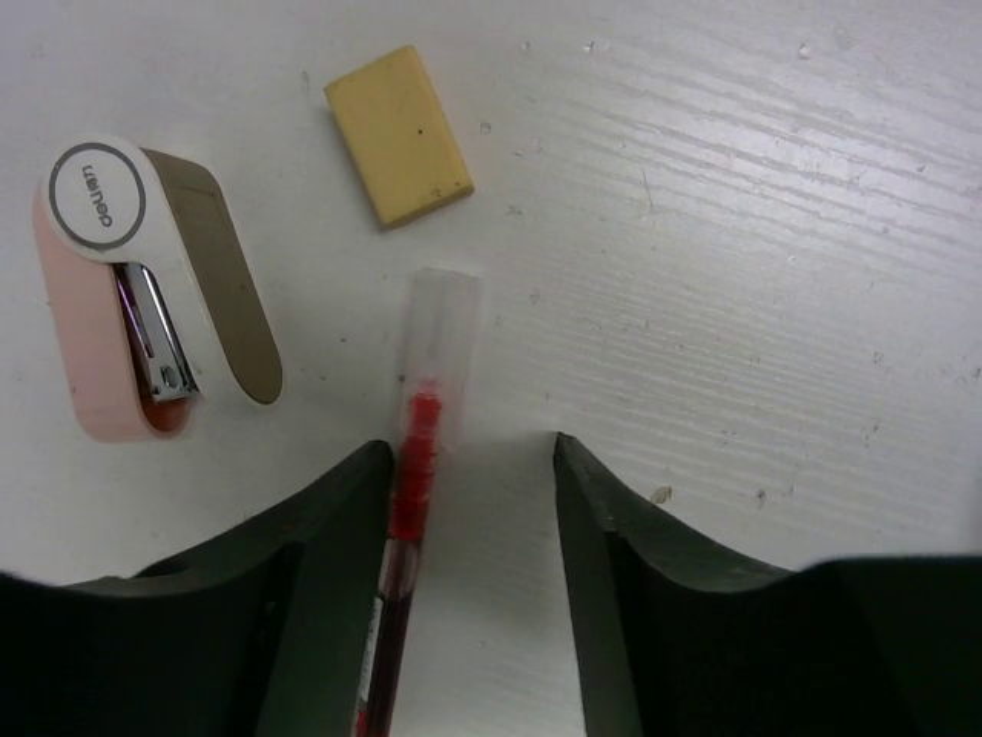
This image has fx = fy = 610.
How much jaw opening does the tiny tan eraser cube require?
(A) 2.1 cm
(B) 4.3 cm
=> (A) 2.1 cm
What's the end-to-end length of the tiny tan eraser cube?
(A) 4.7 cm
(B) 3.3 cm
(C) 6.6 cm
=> (B) 3.3 cm
